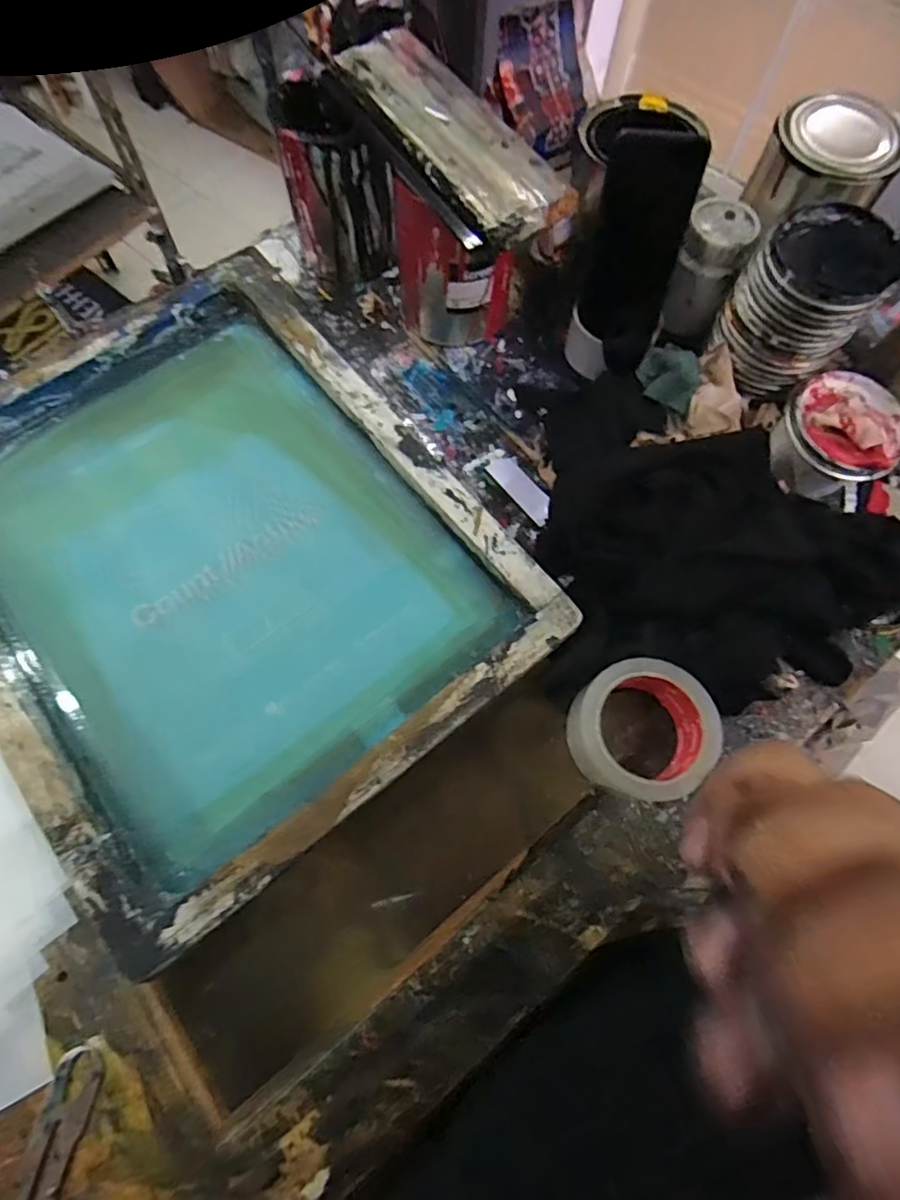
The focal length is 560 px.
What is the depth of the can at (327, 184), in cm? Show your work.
Edge pixels: (304, 74), (358, 290)
True span ≈ 22.2 cm
Span in pixels = √((358 − 304)² + (290 − 74)²) = 223 px
Depth = focal length × true span ÷ span in pixels = 560 × 22.2 ÷ 223 = 55.7 cm
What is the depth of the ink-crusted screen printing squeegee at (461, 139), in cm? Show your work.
Edge pixels: (365, 43), (533, 235)
True span ≈ 20.3 cm
Span in pixels = √((533 − 365)² + (235 − 43)²) = 255 px
Depth = focal length × true span ÷ span in pixels = 560 × 20.3 ÷ 255 = 44.6 cm
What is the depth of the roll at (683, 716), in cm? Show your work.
Edge pixels: (565, 732), (724, 732)
True span ≈ 12.2 cm
Span in pixels = 724 − 565 = 159 px
Depth = focal length × true span ÷ span in pixels = 560 × 12.2 ÷ 159 = 43.0 cm
